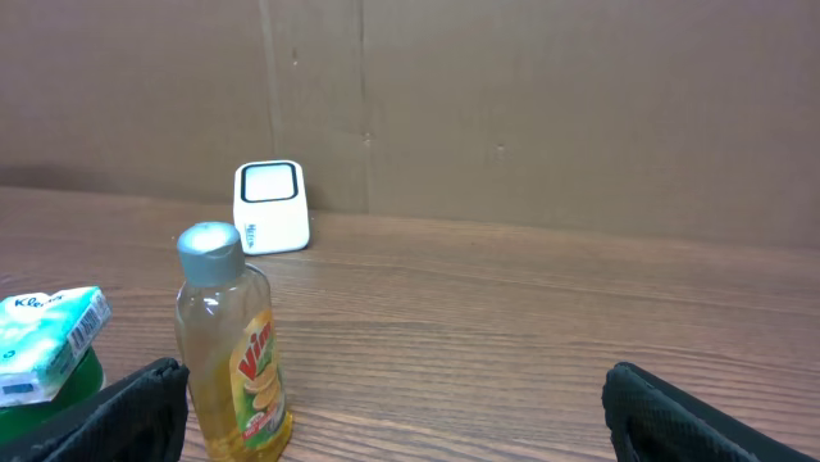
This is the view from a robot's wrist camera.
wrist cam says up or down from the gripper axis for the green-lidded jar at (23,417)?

down

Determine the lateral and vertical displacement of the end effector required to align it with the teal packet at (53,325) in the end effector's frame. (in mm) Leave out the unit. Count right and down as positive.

[-198, 73]

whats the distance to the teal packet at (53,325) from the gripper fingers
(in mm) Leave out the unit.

240

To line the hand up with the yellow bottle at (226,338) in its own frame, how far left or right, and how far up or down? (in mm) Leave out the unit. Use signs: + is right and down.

[-99, 76]

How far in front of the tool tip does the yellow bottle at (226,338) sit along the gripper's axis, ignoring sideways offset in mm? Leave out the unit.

108

